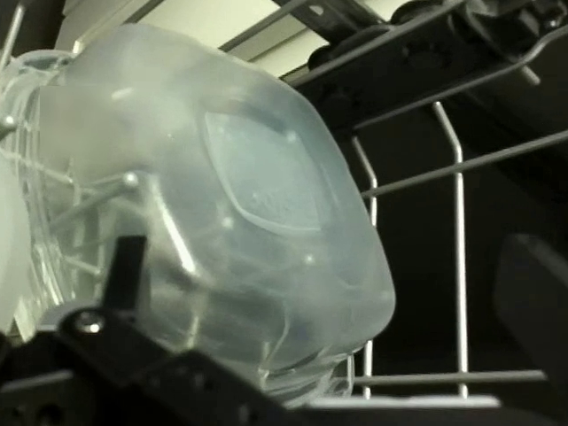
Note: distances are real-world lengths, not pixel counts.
> Checking: how far is the point at (10, 359) from the point at (284, 348)?
approx 138 mm
> What's the depth of the point at (159, 236) in this frame?
Roughly 204 mm.
> From where this photo was taken, how far away is the point at (284, 348)?
Around 234 mm.
> I need to know: is the point at (173, 151) over 500 mm from the camera? (yes/no)
no
> At what distance from the camera does the point at (339, 341) appear?
About 252 mm from the camera.
> From this vantage point, how far off is the point at (127, 259)?
139 mm or so.
> From the camera, how far is the point at (10, 359)?
Looks like 106 mm.
